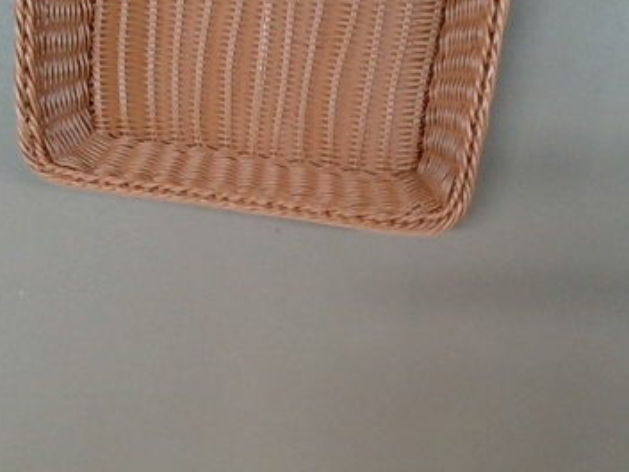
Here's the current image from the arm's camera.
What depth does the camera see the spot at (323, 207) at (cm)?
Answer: The camera is 53.7 cm from the spot at (323, 207).
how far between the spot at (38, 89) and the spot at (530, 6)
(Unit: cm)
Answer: Just about 38.1 cm.
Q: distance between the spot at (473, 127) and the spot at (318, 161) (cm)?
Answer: About 13.3 cm.
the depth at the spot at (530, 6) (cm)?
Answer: About 55.0 cm.
